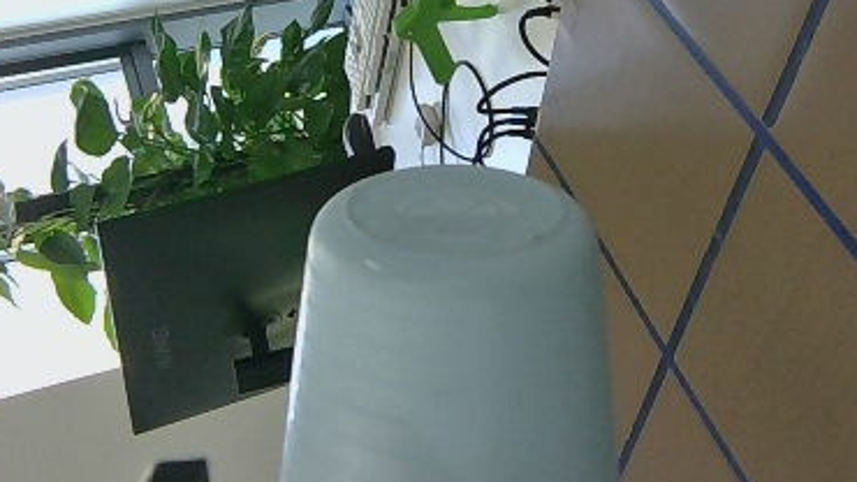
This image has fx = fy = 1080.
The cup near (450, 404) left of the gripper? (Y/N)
Y
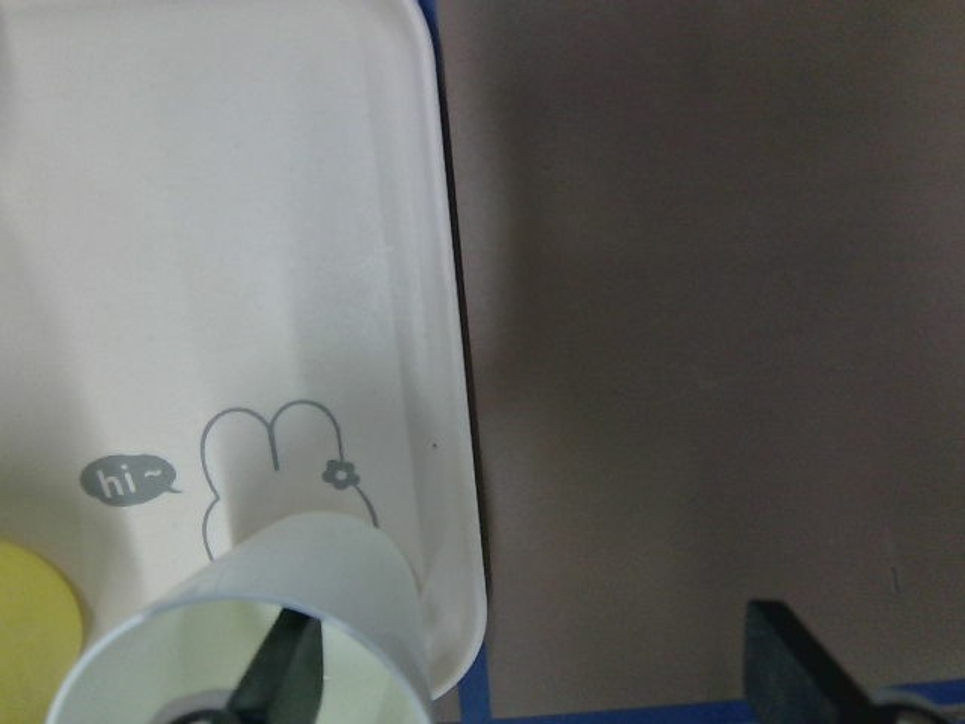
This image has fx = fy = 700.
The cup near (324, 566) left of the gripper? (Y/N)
Y
